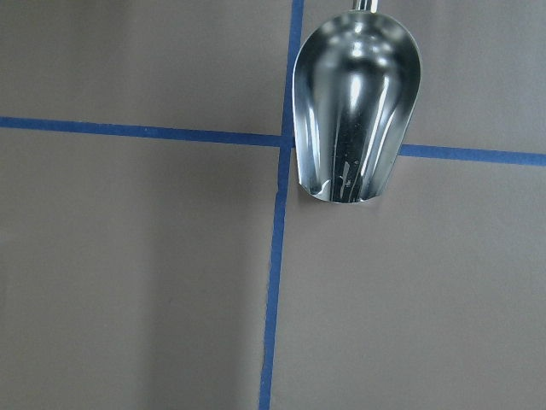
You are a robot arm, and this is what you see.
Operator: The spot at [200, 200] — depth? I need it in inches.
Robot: About 13.9in.
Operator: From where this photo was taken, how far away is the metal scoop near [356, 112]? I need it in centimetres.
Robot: About 31.2cm.
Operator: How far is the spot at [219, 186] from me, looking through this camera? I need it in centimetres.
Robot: About 35.2cm.
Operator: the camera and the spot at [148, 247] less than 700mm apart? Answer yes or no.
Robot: Yes.
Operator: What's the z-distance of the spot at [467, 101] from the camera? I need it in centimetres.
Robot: About 33.4cm.
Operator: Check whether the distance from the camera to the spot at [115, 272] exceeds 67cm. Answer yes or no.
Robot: No.
